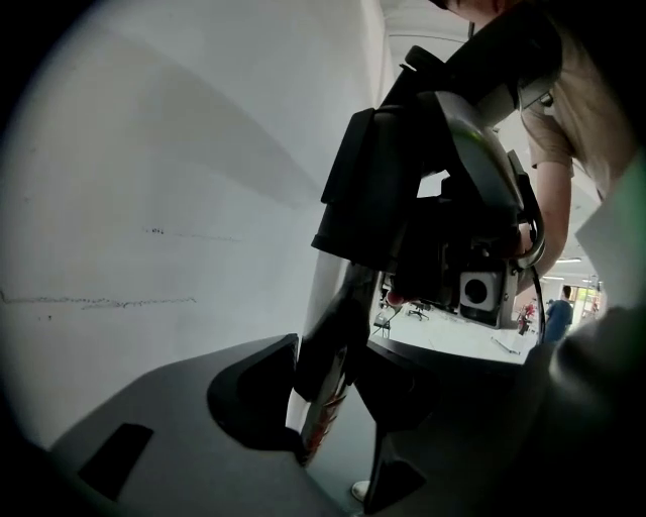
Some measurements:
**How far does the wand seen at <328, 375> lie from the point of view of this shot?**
It's roughly 7.3 cm from the lens.

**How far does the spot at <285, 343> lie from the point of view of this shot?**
It's roughly 7.9 cm from the lens.

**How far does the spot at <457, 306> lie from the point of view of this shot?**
It's roughly 9.7 cm from the lens.

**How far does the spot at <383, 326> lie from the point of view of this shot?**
It's roughly 232.1 cm from the lens.

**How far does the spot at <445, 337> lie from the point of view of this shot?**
It's roughly 273.1 cm from the lens.

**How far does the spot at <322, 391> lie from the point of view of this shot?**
It's roughly 7.4 cm from the lens.

